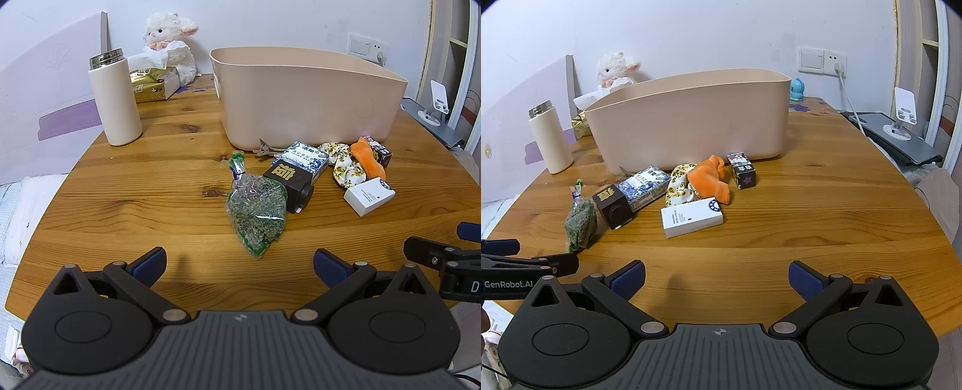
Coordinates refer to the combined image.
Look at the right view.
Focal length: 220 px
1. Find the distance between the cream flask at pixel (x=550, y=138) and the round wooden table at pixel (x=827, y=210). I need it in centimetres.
about 48.4 cm
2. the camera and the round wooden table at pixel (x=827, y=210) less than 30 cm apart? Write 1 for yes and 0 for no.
1
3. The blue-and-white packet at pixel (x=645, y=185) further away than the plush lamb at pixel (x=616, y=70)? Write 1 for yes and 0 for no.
0
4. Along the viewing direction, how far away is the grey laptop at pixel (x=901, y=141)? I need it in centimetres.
about 45.1 cm
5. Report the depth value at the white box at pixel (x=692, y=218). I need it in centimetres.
about 21.4 cm
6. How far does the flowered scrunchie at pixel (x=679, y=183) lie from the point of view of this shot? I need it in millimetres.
about 246 mm
